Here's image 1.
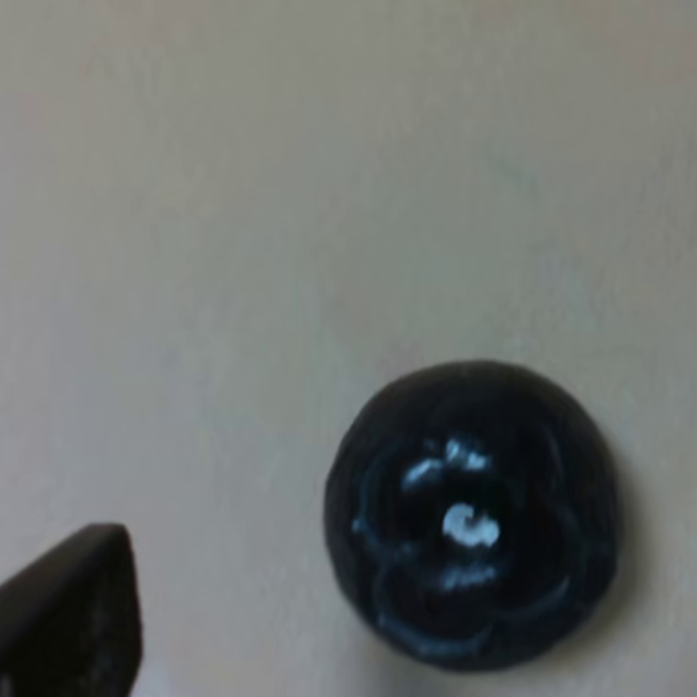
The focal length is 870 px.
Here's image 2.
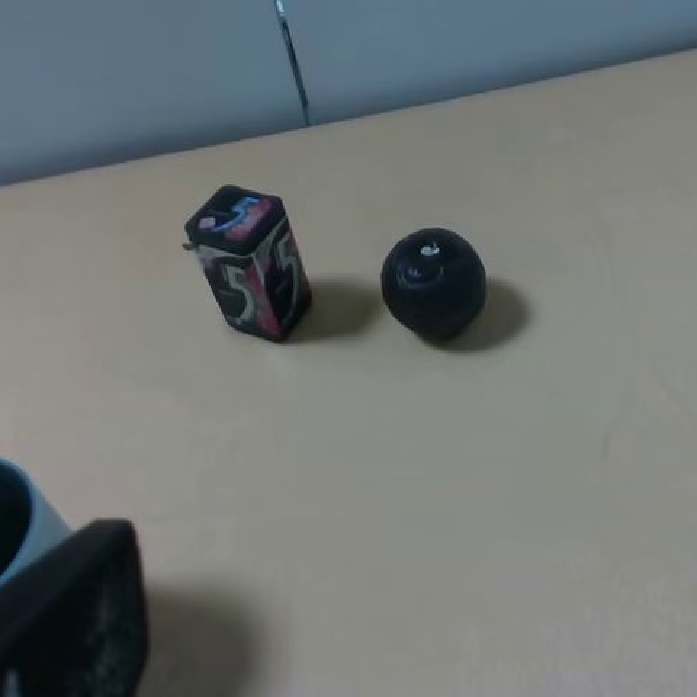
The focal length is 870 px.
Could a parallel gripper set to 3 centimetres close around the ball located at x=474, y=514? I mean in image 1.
no
